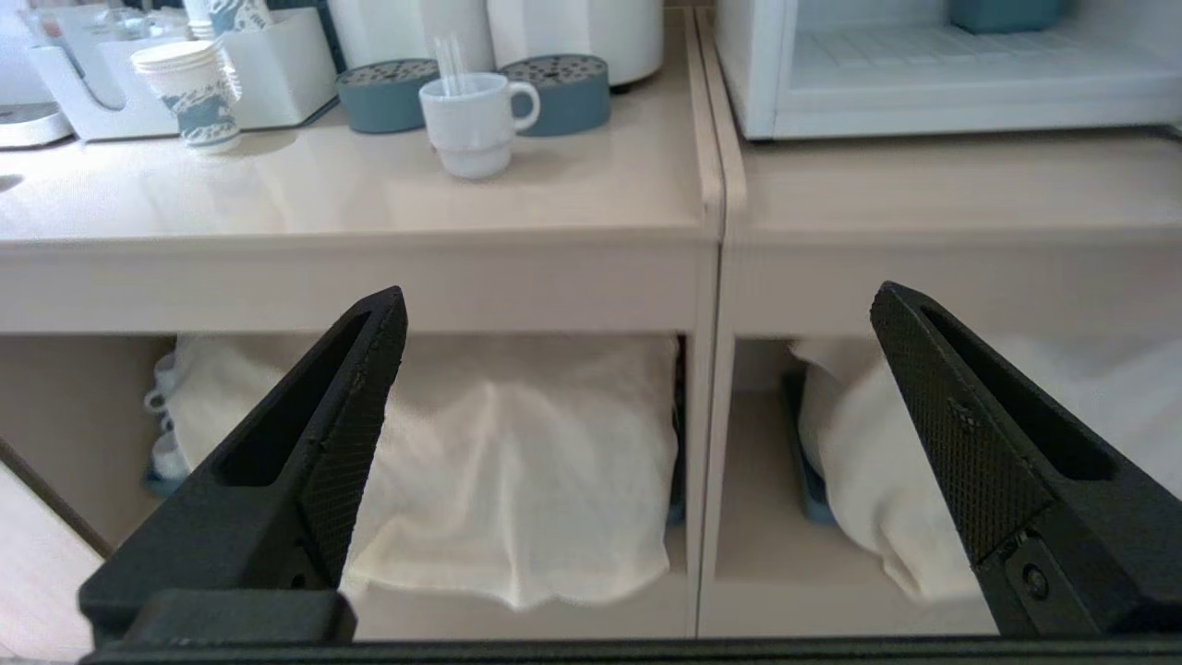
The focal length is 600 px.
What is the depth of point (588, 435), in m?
0.74
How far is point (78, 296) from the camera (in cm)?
54.5
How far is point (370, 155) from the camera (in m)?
0.60
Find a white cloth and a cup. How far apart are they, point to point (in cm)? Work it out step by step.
White cloth: at (514, 504), depth ≈ 75.1 cm
Cup: at (474, 126), depth ≈ 49.7 cm
Gap in the image plane ≈ 38.6 cm
Depth gap = 75.1 − 49.7 = 25.4 cm
Total distance = √(gap in the image plane² + depth gap²) = √(38.6² + 25.4²) = 46.2 cm
